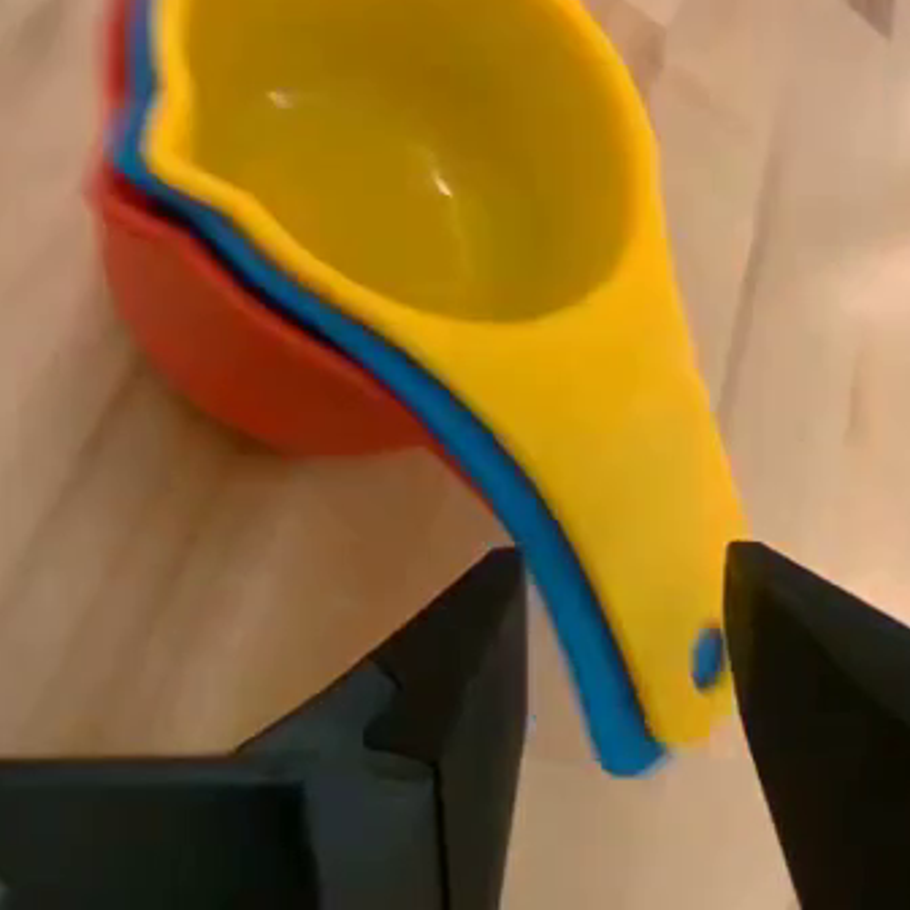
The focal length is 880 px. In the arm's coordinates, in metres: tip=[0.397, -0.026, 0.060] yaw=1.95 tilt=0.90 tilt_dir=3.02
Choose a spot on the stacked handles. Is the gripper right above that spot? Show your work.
Stacked handles: pixel (659, 586)
Where the gripper would land: (581, 600)
Offset right in the picture: about 0.014 m
Offset up in the picture: about 0.003 m
Picture right, in the arm's axes = (cos(yaw), sin(yaw)) = (cos(1.95), sin(1.95)) = (-0.370, 0.929)
Picture up, in the arm's axes = (-sin(yaw), cos(yaw)) = (-0.929, -0.370)
Move = offset right * picture right + offset up * picture up = 0.014 * (-0.370, 0.929) + 0.003 * (-0.929, -0.370) = (-0.008, 0.012) m
New position = tip + move = (0.397, -0.026) + (-0.008, 0.012) = (0.389, -0.014) m
Length of the move = sqrt((-0.008)^2 + 0.012^2) = 0.014 m
Lined up (within 0.02 m)? 0.014 < 0.02, so yes
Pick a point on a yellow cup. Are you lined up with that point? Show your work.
Yellow cup: pixel (402, 136)
Where the gripper would land: (581, 600)
Offset right in the picture: about -0.022 m
Offset up in the picture: about 0.086 m
Picture right, in the arm's axes = (cos(yaw), sin(yaw)) = (cos(1.95), sin(1.95)) = (-0.370, 0.929)
Picture up, in the arm's axes = (-sin(yaw), cos(yaw)) = (-0.929, -0.370)
Move = offset right * picture right + offset up * picture up = -0.022 * (-0.370, 0.929) + 0.086 * (-0.929, -0.370) = (-0.072, -0.052) m
New position = tip + move = (0.397, -0.026) + (-0.072, -0.052) = (0.325, -0.078) m
Length of the move = sqrt((-0.072)^2 + (-0.052)^2) = 0.089 m
Lined up (within 0.02 m)? 0.089 >= 0.02, so no
